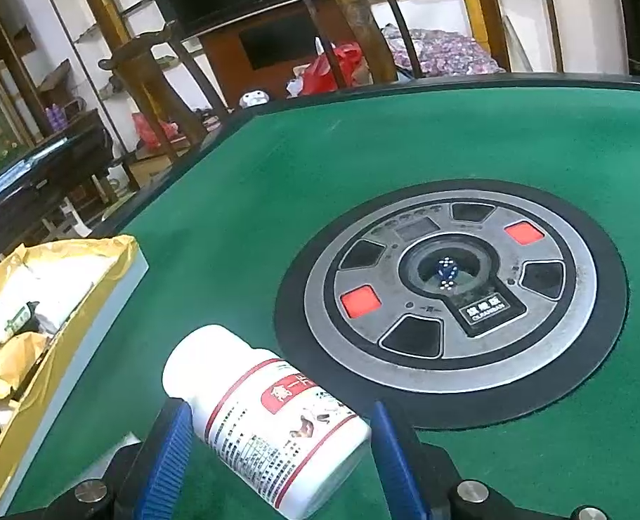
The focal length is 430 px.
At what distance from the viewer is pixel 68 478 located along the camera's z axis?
8.19 inches

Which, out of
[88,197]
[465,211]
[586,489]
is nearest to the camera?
[586,489]

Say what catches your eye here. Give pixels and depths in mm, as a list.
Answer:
- white pill bottle (267, 415): 102 mm
- round grey dice console (449, 303): 244 mm

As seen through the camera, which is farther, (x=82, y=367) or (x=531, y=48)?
(x=531, y=48)

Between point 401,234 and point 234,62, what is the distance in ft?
7.97

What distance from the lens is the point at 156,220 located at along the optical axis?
47.8cm

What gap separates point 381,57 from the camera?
4.629 feet

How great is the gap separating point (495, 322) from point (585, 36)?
2.10 m

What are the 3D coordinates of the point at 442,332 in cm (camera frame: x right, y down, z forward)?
(6.8, 3.9, 22.9)

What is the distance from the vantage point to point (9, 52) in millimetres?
2443

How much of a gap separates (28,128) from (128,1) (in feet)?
4.21

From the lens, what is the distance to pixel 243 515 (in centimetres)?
17.2

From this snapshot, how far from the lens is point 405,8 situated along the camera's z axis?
1.90m

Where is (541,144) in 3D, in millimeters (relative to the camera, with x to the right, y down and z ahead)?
(216, -115, 371)

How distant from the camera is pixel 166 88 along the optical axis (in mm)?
1097

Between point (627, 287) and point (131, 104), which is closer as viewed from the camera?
point (627, 287)

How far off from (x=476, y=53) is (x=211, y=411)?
203.6cm

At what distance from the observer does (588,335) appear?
7.71 inches
